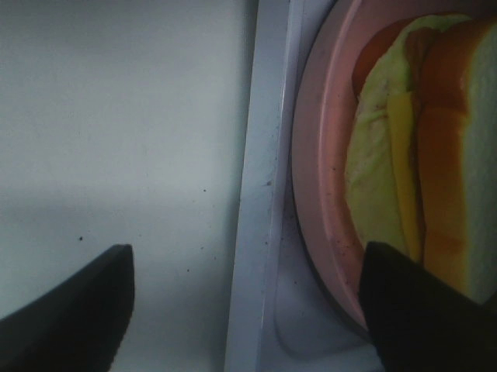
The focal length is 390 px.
**Operator question: how far should I jog the arm left/right and up/down to center on the pink plate at x=318, y=194?
A: 3.1 cm to the right, 0.3 cm up B: 3.1 cm to the left, 0.3 cm up**
A: 3.1 cm to the right, 0.3 cm up

